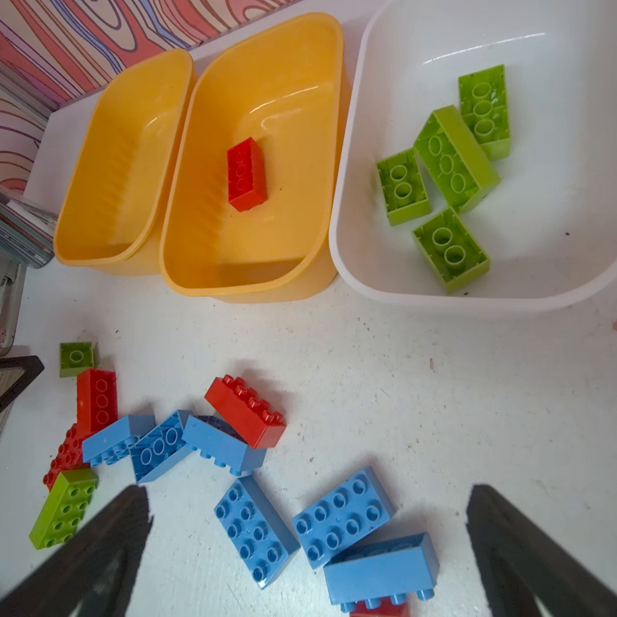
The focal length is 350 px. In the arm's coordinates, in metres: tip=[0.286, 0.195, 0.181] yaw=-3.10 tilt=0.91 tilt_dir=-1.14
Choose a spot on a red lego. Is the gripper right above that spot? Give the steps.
Red lego: pixel (246, 161)
Going straight down, the gripper lands at: (409, 466)
Error right in the image: about -0.127 m
Error up in the image: about 0.265 m
Image right, in the arm's axes = (cos(yaw), sin(yaw)) = (cos(-3.10), sin(-3.10)) = (-0.999, -0.042)
Image up, in the arm's axes = (-sin(yaw), cos(yaw)) = (0.042, -0.999)
Move = error right * image right + error up * image up = -0.127 * (-0.999, -0.042) + 0.265 * (0.042, -0.999) = (0.138, -0.259) m
Goal = tip + move = (0.286, 0.195) + (0.138, -0.259) = (0.424, -0.064) m
Distance to move = sqrt(0.138^2 + (-0.259)^2) = 0.293 m
Lined up (within 0.02 m)? 0.293 >= 0.02, so no
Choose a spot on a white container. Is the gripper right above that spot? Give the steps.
White container: pixel (558, 225)
Going straight down, the gripper lands at: (409, 466)
Error right in the image: about 0.115 m
Error up in the image: about 0.143 m
Image right, in the arm's axes = (cos(yaw), sin(yaw)) = (cos(-3.10), sin(-3.10)) = (-0.999, -0.042)
Image up, in the arm's axes = (-sin(yaw), cos(yaw)) = (0.042, -0.999)
Move = error right * image right + error up * image up = 0.115 * (-0.999, -0.042) + 0.143 * (0.042, -0.999) = (-0.109, -0.148) m
Goal = tip + move = (0.286, 0.195) + (-0.109, -0.148) = (0.177, 0.047) m
Distance to move = sqrt((-0.109)^2 + (-0.148)^2) = 0.184 m
Lined up (within 0.02 m)? 0.184 >= 0.02, so no
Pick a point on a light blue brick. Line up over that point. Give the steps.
Light blue brick: pixel (393, 568)
Going straight down, the gripper lands at: (409, 466)
Error right in the image: about -0.009 m
Error up in the image: about -0.049 m
Image right, in the arm's axes = (cos(yaw), sin(yaw)) = (cos(-3.10), sin(-3.10)) = (-0.999, -0.042)
Image up, in the arm's axes = (-sin(yaw), cos(yaw)) = (0.042, -0.999)
Move = error right * image right + error up * image up = -0.009 * (-0.999, -0.042) + (-0.049) * (0.042, -0.999) = (0.007, 0.049) m
Goal = tip + move = (0.286, 0.195) + (0.007, 0.049) = (0.293, 0.244) m
Distance to move = sqrt(0.007^2 + 0.049^2) = 0.049 m
Lined up already (within 0.02 m)? 0.049 >= 0.02, so no
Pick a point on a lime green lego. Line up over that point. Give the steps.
Lime green lego: pixel (465, 176)
Going straight down, the gripper lands at: (409, 466)
Error right in the image: about 0.063 m
Error up in the image: about 0.177 m
Image right, in the arm's axes = (cos(yaw), sin(yaw)) = (cos(-3.10), sin(-3.10)) = (-0.999, -0.042)
Image up, in the arm's axes = (-sin(yaw), cos(yaw)) = (0.042, -0.999)
Move = error right * image right + error up * image up = 0.063 * (-0.999, -0.042) + 0.177 * (0.042, -0.999) = (-0.056, -0.179) m
Goal = tip + move = (0.286, 0.195) + (-0.056, -0.179) = (0.230, 0.016) m
Distance to move = sqrt((-0.056)^2 + (-0.179)^2) = 0.188 m
Lined up already (within 0.02 m)? 0.188 >= 0.02, so no
